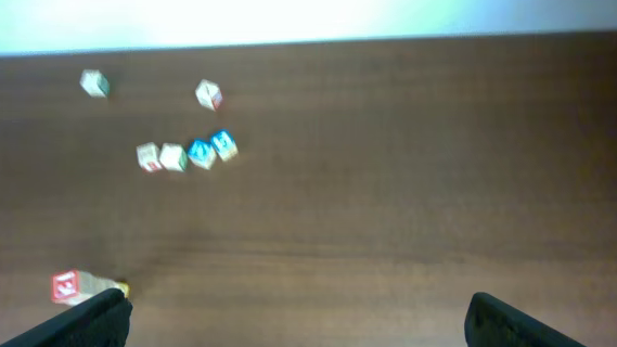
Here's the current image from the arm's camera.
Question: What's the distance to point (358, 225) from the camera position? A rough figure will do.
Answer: I'd say 54 cm.

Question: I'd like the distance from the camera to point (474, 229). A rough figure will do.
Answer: Its depth is about 54 cm.

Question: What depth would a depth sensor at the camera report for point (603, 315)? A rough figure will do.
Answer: That's 49 cm.

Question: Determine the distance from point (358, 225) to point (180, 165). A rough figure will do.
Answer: approx 30 cm

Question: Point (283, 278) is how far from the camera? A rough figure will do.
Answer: About 51 cm.

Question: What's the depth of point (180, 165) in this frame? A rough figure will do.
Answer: Around 56 cm.

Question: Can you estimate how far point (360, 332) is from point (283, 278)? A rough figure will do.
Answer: Roughly 13 cm in a straight line.

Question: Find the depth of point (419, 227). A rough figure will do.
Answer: 54 cm from the camera.

